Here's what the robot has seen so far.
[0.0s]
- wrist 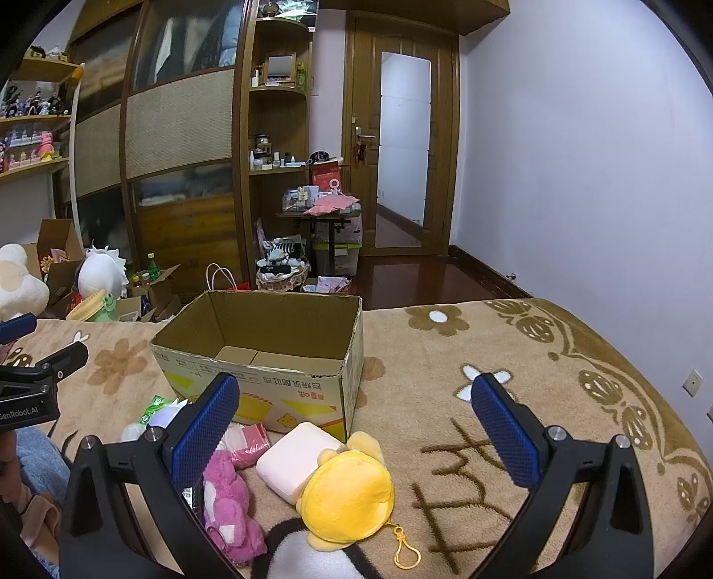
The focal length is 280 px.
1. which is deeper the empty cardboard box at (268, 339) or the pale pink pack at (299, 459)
The empty cardboard box, by depth.
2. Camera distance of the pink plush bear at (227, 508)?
The depth is 6.1 inches.
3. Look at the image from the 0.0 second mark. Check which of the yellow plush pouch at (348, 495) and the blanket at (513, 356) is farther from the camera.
Farther: the blanket
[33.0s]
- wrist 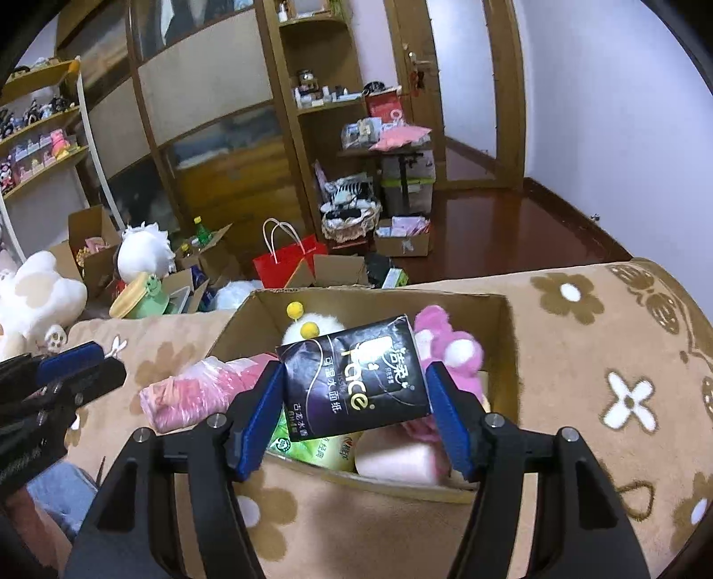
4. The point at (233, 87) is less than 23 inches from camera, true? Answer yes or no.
No.
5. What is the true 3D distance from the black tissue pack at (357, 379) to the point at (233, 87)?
My estimate is 49.6 inches.
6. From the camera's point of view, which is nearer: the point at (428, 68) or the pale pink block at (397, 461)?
The pale pink block at (397, 461) is nearer.
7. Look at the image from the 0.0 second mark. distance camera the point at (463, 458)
9.7 inches.
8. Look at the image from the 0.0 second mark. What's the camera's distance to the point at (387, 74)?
It's about 60.2 inches away.
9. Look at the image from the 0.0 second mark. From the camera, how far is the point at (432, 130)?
It's 69.6 inches away.
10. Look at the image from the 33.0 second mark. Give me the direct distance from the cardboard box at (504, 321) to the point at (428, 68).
That's roughly 69.5 inches.
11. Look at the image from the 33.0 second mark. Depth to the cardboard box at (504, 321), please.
Roughly 7.8 inches from the viewpoint.
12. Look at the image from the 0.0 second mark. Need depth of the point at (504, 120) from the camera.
Maybe 53.0 inches.
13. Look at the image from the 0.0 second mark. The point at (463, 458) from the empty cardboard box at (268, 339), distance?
Roughly 12.5 inches in a straight line.
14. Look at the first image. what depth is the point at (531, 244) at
Roughly 54.0 inches from the viewpoint.
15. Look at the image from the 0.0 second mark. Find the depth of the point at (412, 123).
The depth is 68.7 inches.
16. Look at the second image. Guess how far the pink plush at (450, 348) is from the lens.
Its depth is about 5.5 inches.
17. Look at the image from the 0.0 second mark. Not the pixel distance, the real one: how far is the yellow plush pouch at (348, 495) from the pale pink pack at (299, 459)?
It's about 2.3 inches.
